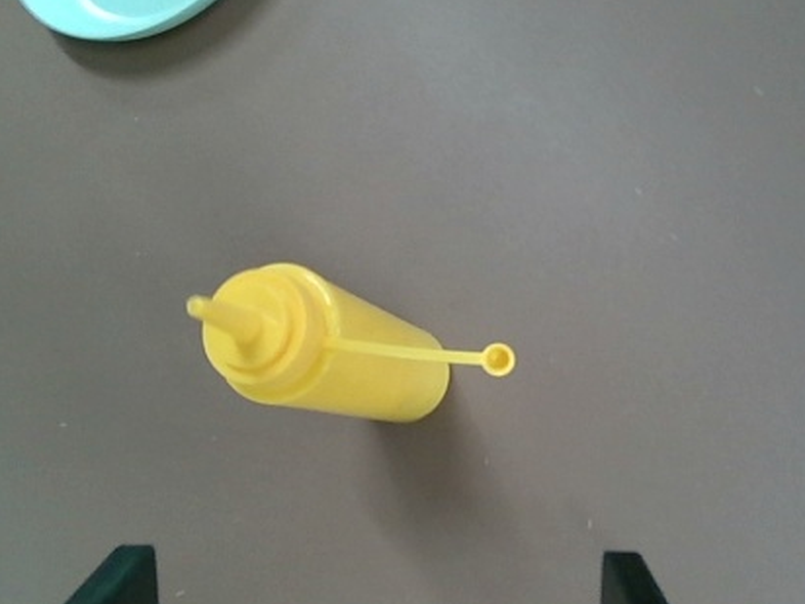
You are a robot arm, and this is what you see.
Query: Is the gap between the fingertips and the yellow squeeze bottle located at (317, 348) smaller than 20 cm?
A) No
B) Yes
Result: B
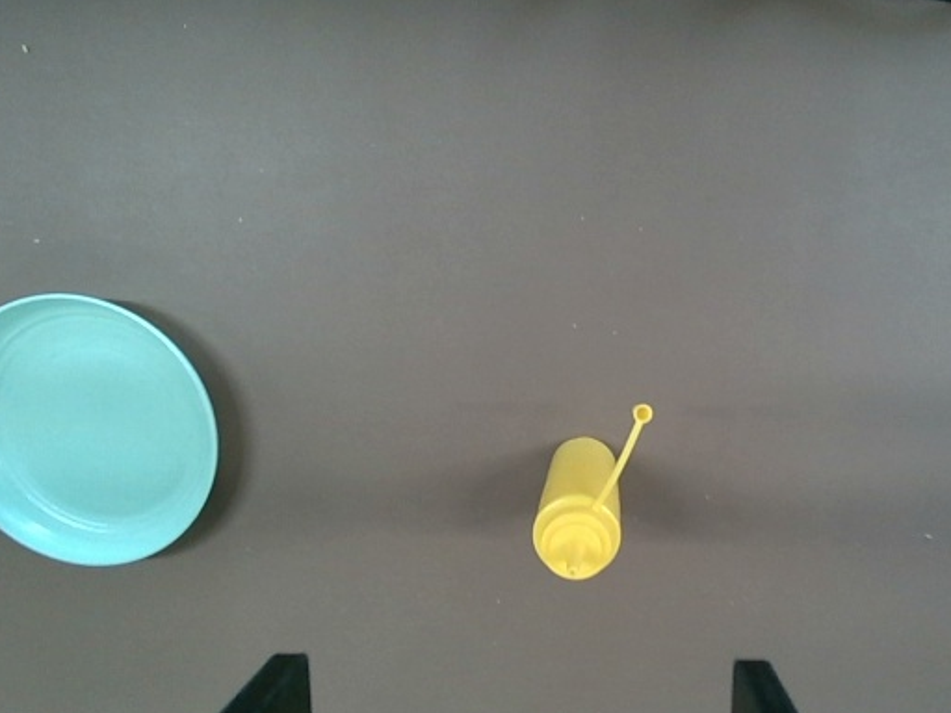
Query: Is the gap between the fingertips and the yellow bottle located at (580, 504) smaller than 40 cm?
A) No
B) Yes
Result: B
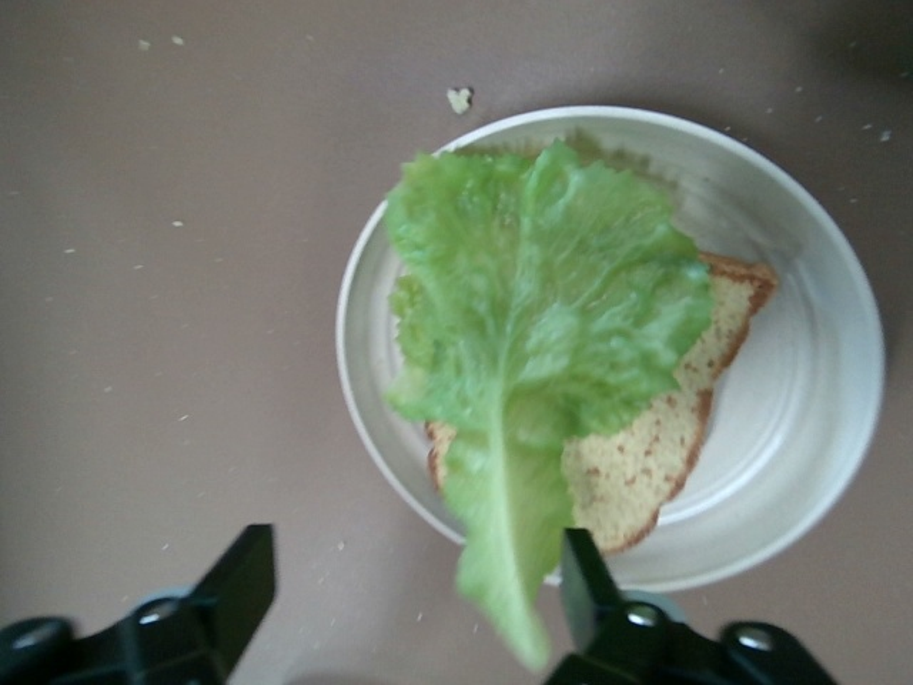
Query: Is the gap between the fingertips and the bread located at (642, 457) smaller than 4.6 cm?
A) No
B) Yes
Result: A
